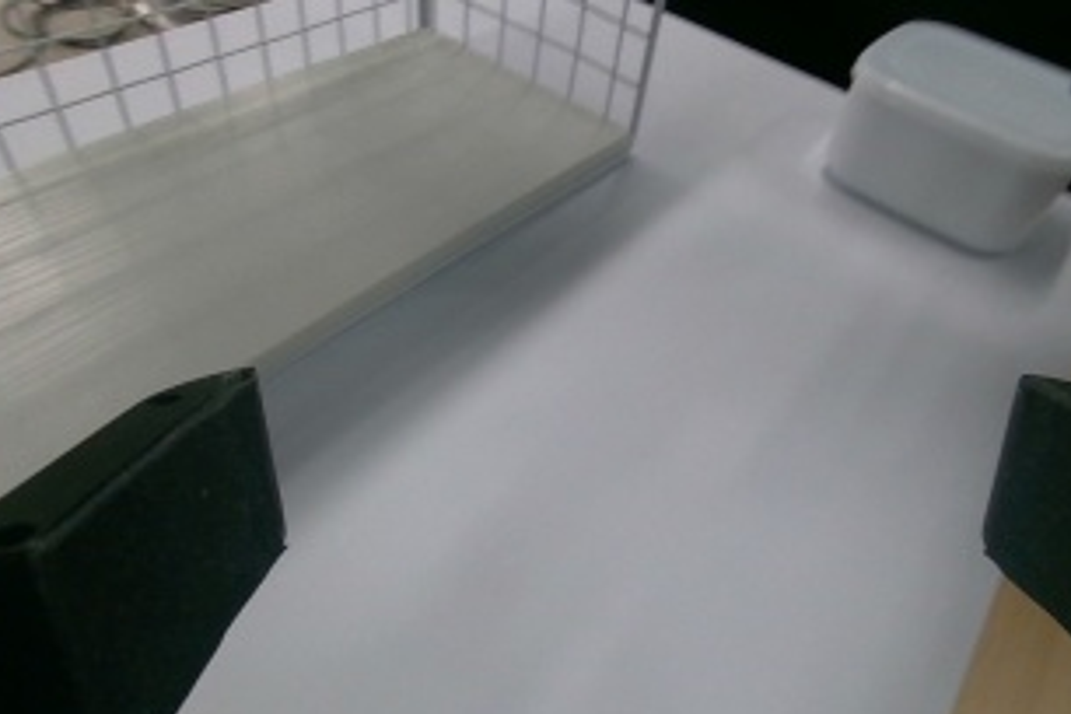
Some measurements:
Centring the lid horizontally in the photo means moving it to the left.
To be in the horizontal centre of the wrist-camera image, the white container at column 971, row 131 would need to be nudged to the left.
